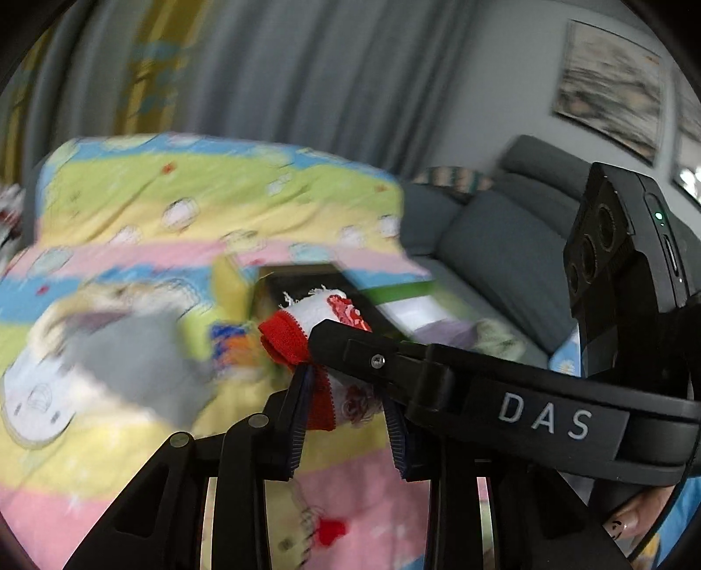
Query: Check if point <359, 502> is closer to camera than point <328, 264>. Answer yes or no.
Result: Yes
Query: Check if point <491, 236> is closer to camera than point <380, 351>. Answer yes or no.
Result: No
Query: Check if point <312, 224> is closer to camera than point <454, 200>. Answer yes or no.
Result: Yes
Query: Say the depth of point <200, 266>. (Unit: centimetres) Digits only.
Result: 40.4
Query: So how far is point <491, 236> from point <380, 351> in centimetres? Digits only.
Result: 86.9
